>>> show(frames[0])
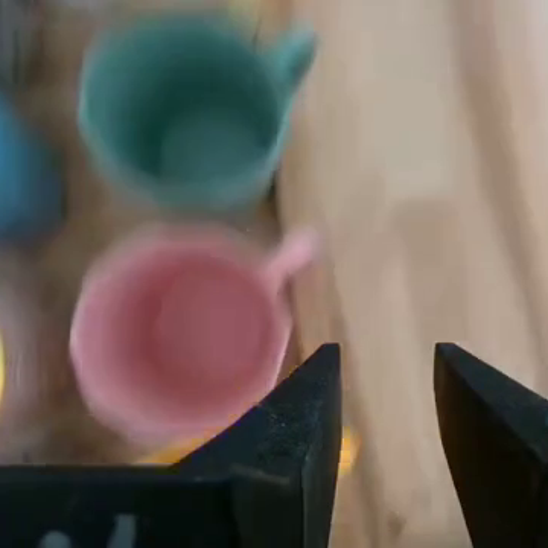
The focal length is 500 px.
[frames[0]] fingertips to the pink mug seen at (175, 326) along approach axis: 6.6 inches
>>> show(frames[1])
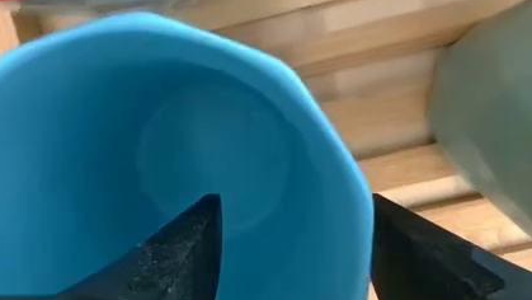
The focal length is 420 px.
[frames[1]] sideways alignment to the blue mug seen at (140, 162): 2.2 inches left
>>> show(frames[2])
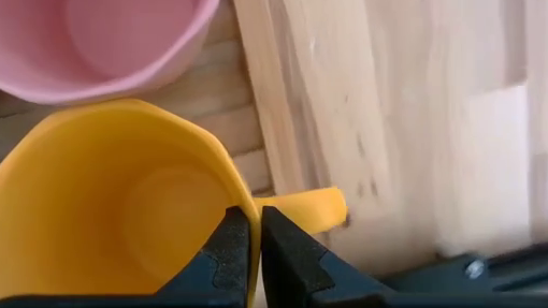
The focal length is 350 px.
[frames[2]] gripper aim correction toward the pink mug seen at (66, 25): 3.6 inches left; 2.3 inches up
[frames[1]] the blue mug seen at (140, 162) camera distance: 6.3 inches
